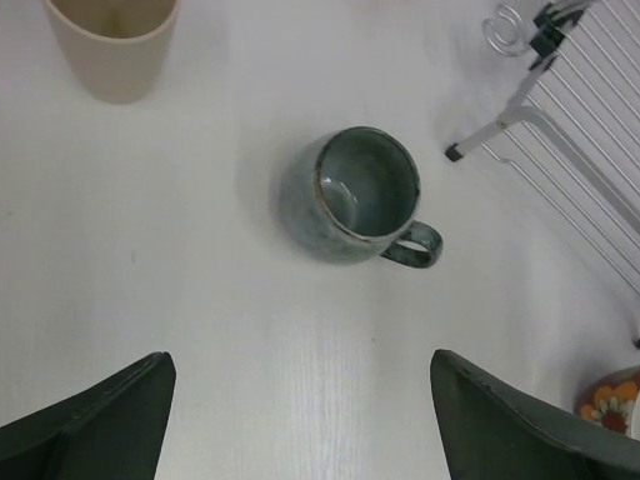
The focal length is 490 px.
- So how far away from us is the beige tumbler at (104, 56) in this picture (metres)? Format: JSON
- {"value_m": 0.281}
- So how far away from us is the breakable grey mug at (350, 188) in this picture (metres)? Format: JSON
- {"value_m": 0.388}
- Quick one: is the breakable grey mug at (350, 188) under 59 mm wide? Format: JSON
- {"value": false}
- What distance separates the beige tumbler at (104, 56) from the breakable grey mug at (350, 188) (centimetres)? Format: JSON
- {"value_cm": 19.5}
